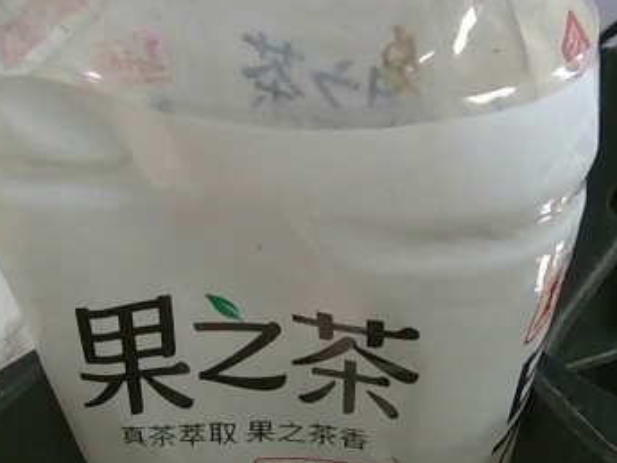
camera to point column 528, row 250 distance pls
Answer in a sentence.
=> In this image, the depth of point column 528, row 250 is roughly 8.4 cm.
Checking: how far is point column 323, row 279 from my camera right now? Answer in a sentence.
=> The camera sees point column 323, row 279 at a depth of 8.5 cm.
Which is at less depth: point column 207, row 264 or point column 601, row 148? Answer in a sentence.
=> Between point column 207, row 264 and point column 601, row 148, the one that comes first in depth is point column 207, row 264.
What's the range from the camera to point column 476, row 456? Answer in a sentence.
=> Along the camera's viewing axis, point column 476, row 456 is 10.4 cm out.
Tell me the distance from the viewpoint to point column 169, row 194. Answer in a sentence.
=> Point column 169, row 194 is at a depth of 8.2 cm.
